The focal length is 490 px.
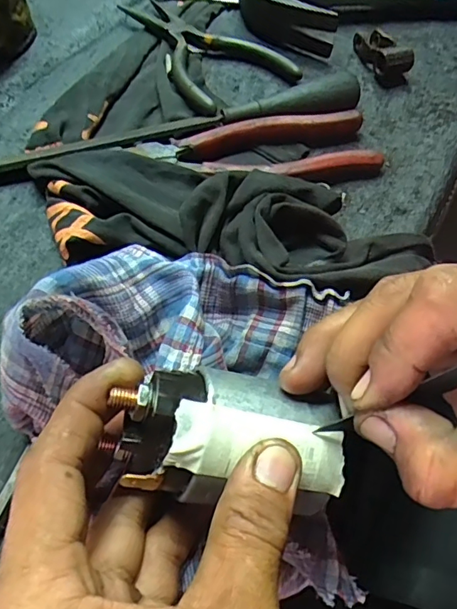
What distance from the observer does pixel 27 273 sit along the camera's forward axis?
277mm

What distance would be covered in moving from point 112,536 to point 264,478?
6.5 cm

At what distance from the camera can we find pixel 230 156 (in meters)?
0.319

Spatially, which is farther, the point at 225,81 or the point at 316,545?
the point at 225,81

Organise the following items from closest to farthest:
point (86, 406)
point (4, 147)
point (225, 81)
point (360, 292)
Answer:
point (86, 406), point (360, 292), point (4, 147), point (225, 81)

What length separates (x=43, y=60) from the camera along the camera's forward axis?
364 mm

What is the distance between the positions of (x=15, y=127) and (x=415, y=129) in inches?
10.73

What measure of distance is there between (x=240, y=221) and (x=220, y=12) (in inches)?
9.66

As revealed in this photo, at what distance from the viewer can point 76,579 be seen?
0.449ft

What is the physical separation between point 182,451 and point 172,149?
0.668ft

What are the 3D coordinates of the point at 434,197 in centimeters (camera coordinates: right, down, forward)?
(13.2, -6.9, 30.6)

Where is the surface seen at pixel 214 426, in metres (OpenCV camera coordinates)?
(-0.005, 0.042, 0.168)

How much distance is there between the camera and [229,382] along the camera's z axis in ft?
0.603

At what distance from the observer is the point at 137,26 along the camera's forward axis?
0.391 metres

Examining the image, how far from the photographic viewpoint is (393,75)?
358 millimetres

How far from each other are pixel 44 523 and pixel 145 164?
0.207 metres

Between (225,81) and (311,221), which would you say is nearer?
(311,221)

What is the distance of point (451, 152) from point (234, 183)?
0.163 metres

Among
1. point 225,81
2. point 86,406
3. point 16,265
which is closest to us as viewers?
point 86,406

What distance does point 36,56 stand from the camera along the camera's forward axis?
1.193 feet

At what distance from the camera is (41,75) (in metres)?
0.356

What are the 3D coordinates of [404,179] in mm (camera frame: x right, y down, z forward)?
(116, -82, 316)

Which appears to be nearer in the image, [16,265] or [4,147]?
[16,265]
